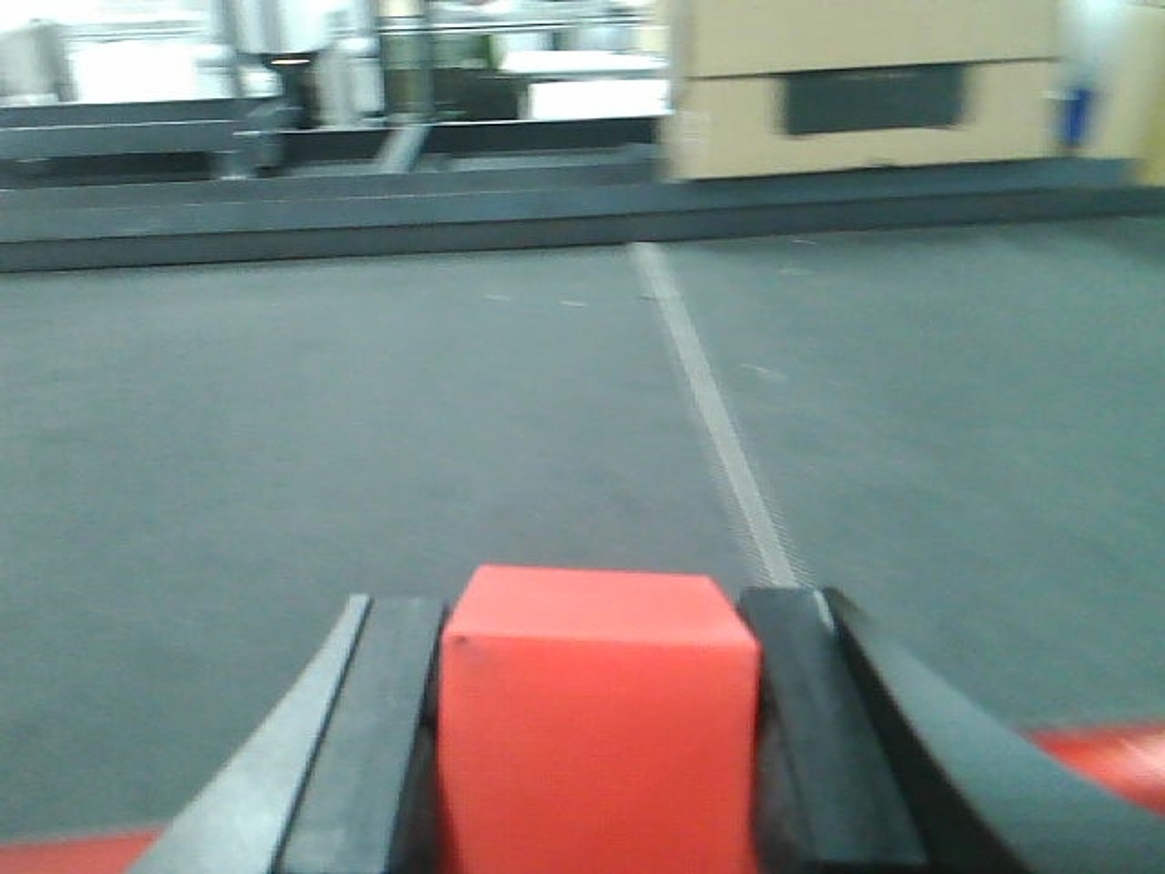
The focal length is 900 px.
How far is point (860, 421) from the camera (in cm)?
73.6
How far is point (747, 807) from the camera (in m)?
0.09
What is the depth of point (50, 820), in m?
0.43
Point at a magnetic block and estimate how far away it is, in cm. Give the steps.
Position in the image: (596, 723)
Endpoints: (439, 720), (754, 720)
Apparent size = 754 − 439 = 315 px
Actual size ≈ 3.2 cm
Distance = focal length × actual size ÷ apparent size = 900 × 3.2 ÷ 315 = 9.1 cm
